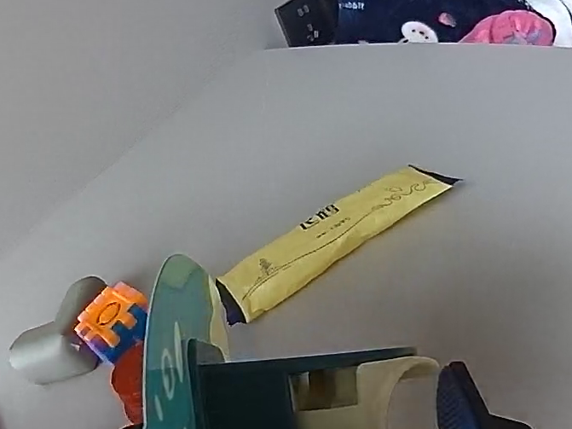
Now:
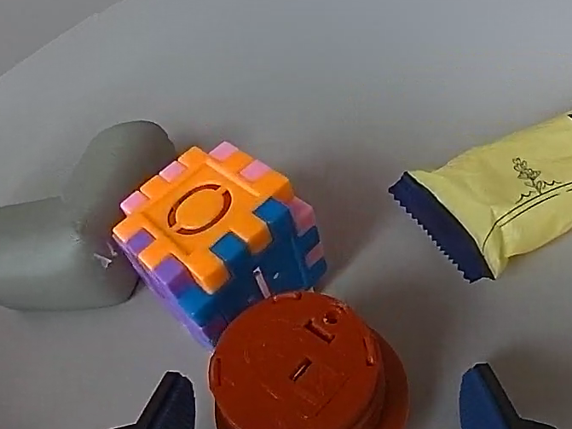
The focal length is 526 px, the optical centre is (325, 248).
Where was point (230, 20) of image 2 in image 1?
[148, 198]
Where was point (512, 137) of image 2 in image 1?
[267, 245]
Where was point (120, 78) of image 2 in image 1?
[87, 249]
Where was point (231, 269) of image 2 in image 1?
[120, 338]
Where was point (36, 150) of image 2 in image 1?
[42, 300]
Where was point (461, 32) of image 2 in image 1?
[277, 178]
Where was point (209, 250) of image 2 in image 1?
[111, 330]
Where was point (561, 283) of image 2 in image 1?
[292, 319]
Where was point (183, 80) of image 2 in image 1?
[121, 245]
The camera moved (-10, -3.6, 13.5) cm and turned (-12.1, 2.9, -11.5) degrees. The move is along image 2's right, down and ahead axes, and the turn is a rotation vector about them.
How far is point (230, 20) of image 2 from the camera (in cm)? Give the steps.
Match in image 1: (148, 198)
Lens distortion: too large to triangulate
Depth ≈ 27.2 cm
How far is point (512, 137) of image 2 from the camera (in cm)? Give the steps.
Match in image 1: (267, 245)
Lens distortion: too large to triangulate
Depth ≈ 15.3 cm
